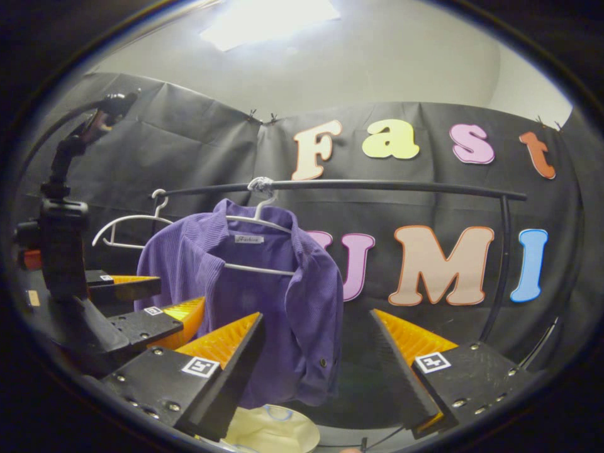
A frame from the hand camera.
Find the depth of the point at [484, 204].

It's about 47.2 centimetres away.

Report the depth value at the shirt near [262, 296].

Roughly 36.4 centimetres.

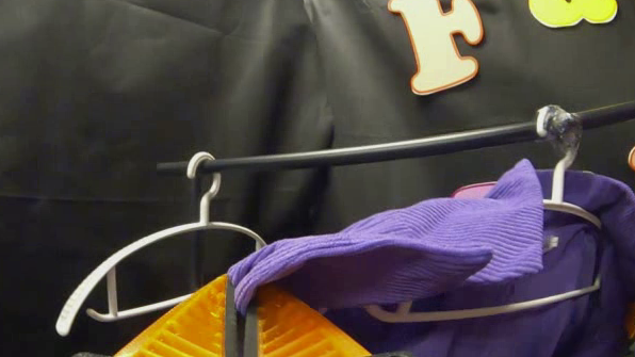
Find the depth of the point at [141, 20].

It's about 47.6 centimetres away.

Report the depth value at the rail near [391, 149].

Roughly 29.0 centimetres.

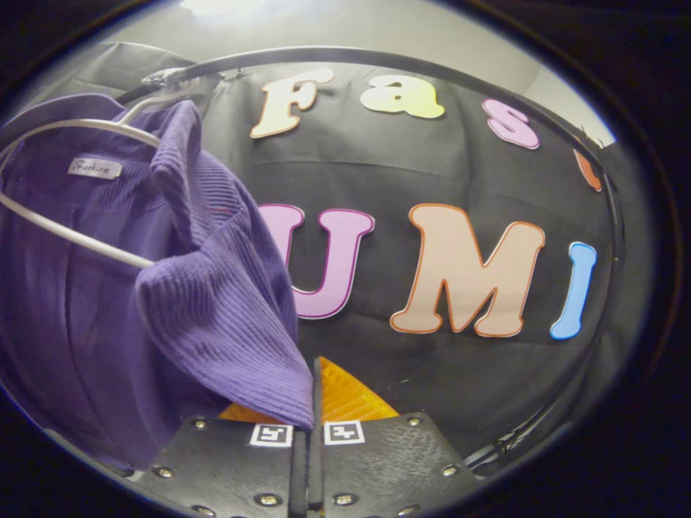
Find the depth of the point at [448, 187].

It's about 45.4 centimetres away.

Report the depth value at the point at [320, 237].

Roughly 51.8 centimetres.

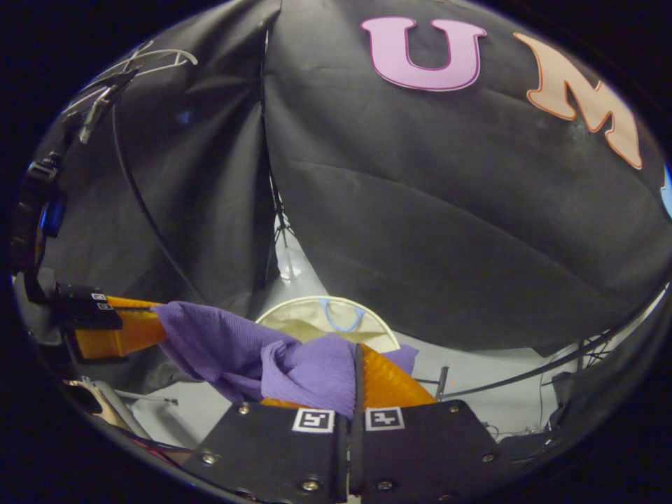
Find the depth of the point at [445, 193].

It's about 42.1 centimetres away.

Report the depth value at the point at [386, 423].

Roughly 5.6 centimetres.

